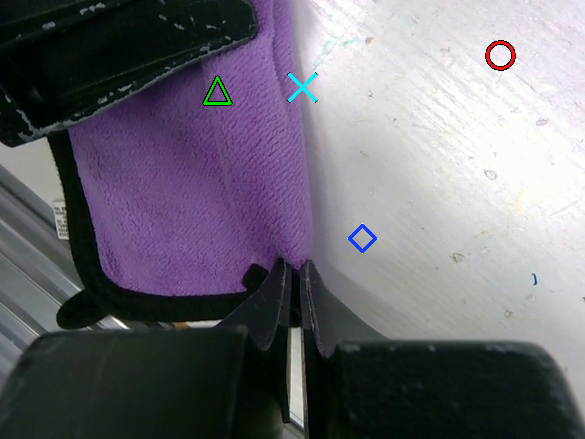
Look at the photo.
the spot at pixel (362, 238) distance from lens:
156mm
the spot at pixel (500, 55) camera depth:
129mm
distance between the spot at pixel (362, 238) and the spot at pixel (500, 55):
86mm
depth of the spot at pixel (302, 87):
149mm
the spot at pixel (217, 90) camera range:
130mm
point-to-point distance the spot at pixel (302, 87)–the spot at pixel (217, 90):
37mm
